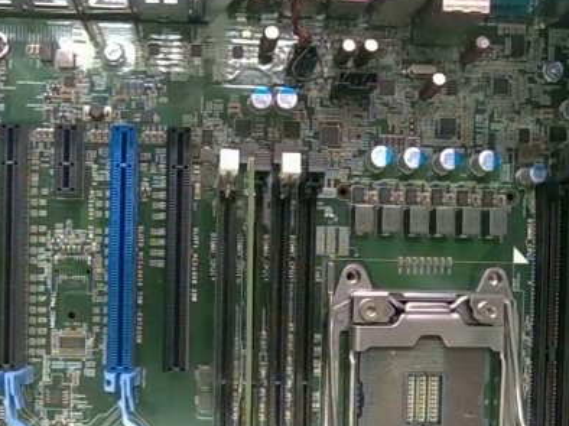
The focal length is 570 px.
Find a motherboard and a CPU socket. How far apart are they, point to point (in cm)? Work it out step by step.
Motherboard: pixel (135, 247), depth ≈ 21.4 cm
CPU socket: pixel (423, 380), depth ≈ 22.0 cm
Gap across the image ≈ 12.2 cm
Depth gap = 22.0 - 21.4 = 0.6 cm
Total distance = sqrt(gap across the image^2 + depth gap^2) = sqrt(12.2^2 + 0.6^2) = 12.2 cm
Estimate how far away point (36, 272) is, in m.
0.216
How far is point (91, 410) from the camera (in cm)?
21.7
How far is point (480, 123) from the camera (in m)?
0.222
